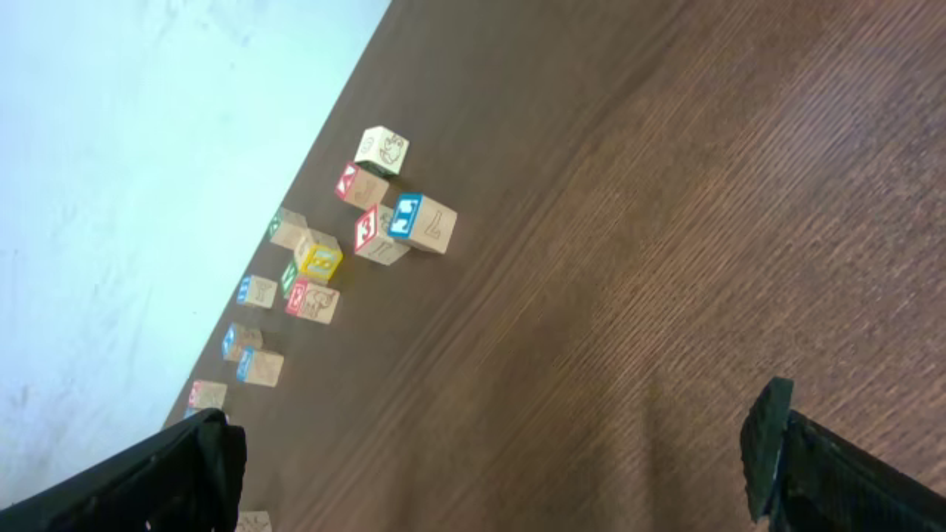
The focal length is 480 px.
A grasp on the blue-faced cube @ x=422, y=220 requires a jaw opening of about 0.042 metres.
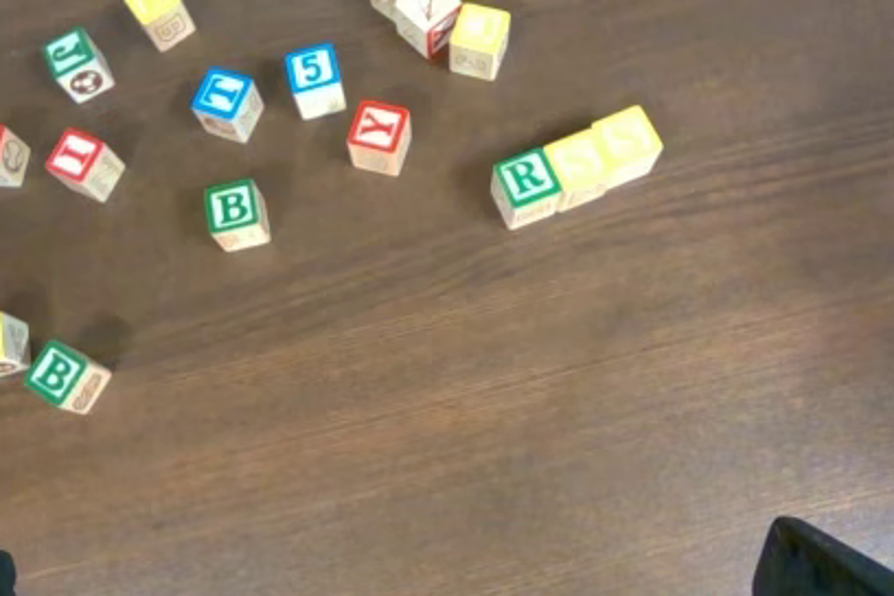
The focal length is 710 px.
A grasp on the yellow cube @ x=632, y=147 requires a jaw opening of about 0.033 metres.
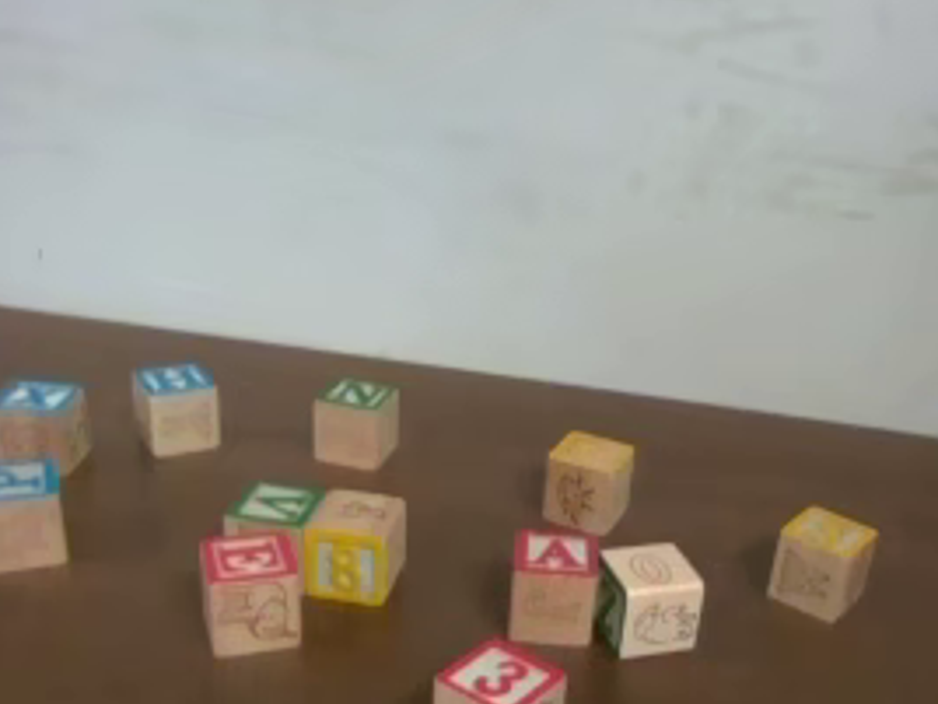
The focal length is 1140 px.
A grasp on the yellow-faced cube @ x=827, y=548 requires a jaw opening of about 0.034 metres.
